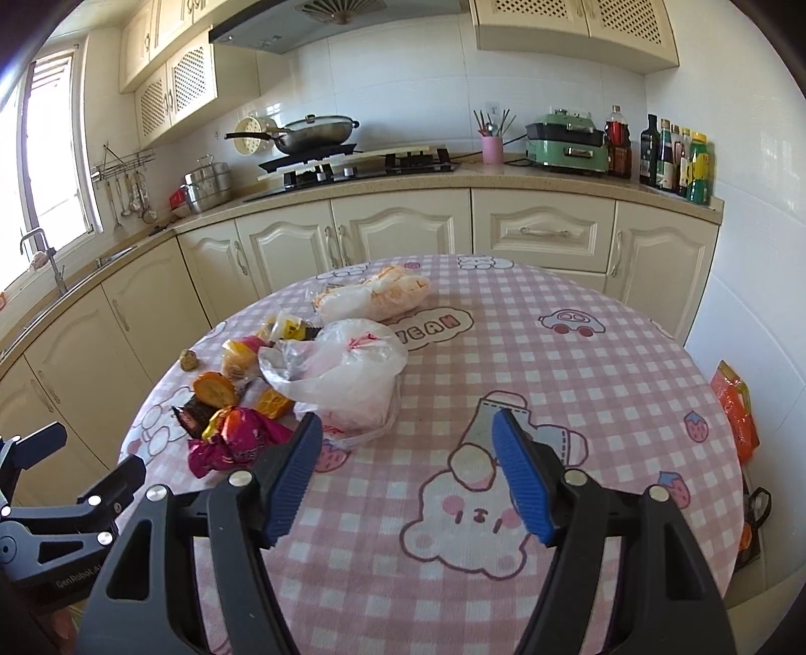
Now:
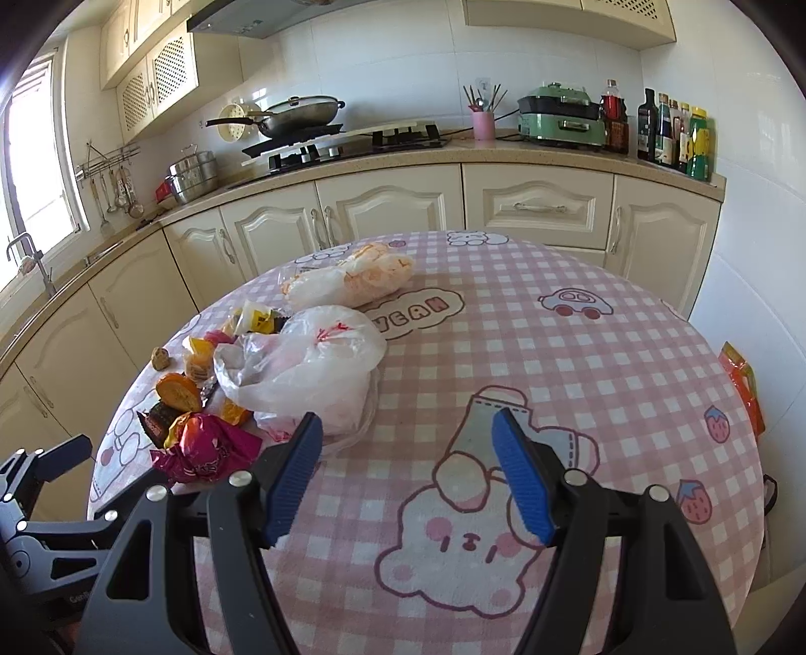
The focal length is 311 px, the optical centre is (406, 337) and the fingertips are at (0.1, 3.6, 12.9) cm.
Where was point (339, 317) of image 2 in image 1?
[368, 329]
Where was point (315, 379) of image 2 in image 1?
[354, 377]
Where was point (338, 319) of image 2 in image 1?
[367, 330]
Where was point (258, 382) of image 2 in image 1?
[306, 378]
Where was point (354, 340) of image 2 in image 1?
[383, 348]
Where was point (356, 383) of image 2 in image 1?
[386, 383]
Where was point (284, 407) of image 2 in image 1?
[327, 401]
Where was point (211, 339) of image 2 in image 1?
[247, 343]
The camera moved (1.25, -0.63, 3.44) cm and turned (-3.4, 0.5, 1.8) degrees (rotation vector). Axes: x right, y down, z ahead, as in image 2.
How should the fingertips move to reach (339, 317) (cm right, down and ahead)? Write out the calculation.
Same point in image 1: (368, 329)
Lens distortion: small
Corrected for the turn = (368, 329) rotated by (3.4, -0.5, -1.8) degrees = (365, 312)
Shift in x = 365 - 339 = 26 px
Pixels from centre = 365 - 406 = -41 px
Depth = (focal length · move right - pixels from centre · move ahead) / shift = (311 · 1.25 - (-41) · 3.44) / 26 = (388.75 - (-141.04)) / 26 = 529.79 / 26 = 20.4 cm
Right of the camera = (x - centre x) · depth / focal length = (339 - 406) · 20.4 / 311 = -4.4 cm
Down from the camera = (y - centre y) · depth / focal length = (317 - 337) · 20.4 / 311 = -1.3 cm
Offset = (right, down, depth) - fingertips = (-4.4, -1.3, 20.4) - (0.1, 3.6, 12.9) = (-4.5, -4.9, 7.5) cm
Between the fingers? no
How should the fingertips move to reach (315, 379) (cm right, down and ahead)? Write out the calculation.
Same point in image 1: (354, 377)
Lens distortion: small
Corrected for the turn = (354, 377) rotated by (3.4, -0.5, -1.8) degrees = (353, 360)
Shift in x = 353 - 315 = 38 px
Pixels from centre = 353 - 406 = -53 px
Depth = (focal length · move right - pixels from centre · move ahead) / shift = (311 · 1.25 - (-53) · 3.44) / 38 = (388.75 - (-182.32)) / 38 = 571.07 / 38 = 15.0 cm
Right of the camera = (x - centre x) · depth / focal length = (315 - 406) · 15.0 / 311 = -4.4 cm
Down from the camera = (y - centre y) · depth / focal length = (379 - 337) · 15.0 / 311 = 2.0 cm
Offset = (right, down, depth) - fingertips = (-4.4, 2.0, 15.0) - (0.1, 3.6, 12.9) = (-4.5, -1.6, 2.1) cm
Between the fingers? no
